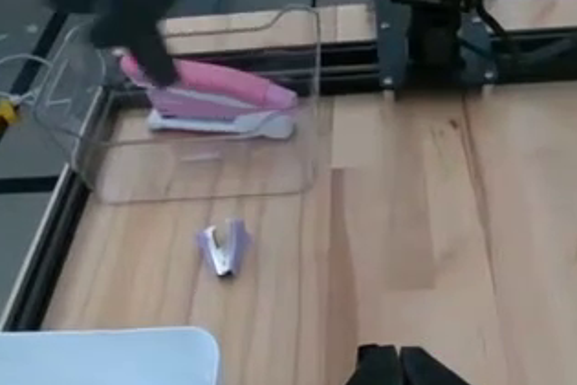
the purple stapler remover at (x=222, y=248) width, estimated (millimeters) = 42
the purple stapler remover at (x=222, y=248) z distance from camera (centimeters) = 53
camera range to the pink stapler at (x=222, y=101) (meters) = 0.60
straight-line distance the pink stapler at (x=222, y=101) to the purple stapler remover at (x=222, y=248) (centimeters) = 17
